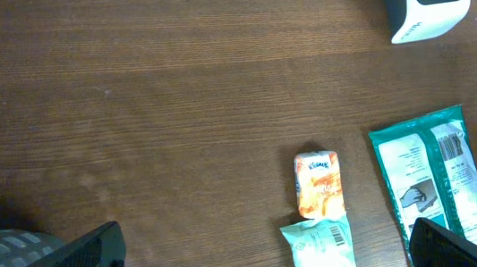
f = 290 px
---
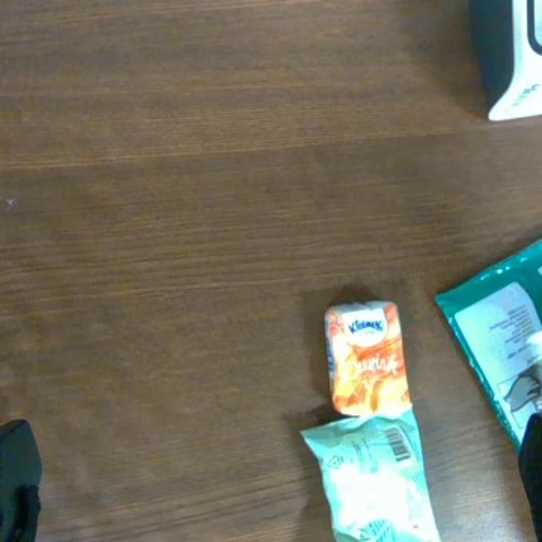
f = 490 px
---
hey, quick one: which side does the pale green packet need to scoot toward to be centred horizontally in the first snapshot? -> left
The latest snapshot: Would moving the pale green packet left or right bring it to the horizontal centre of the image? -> left
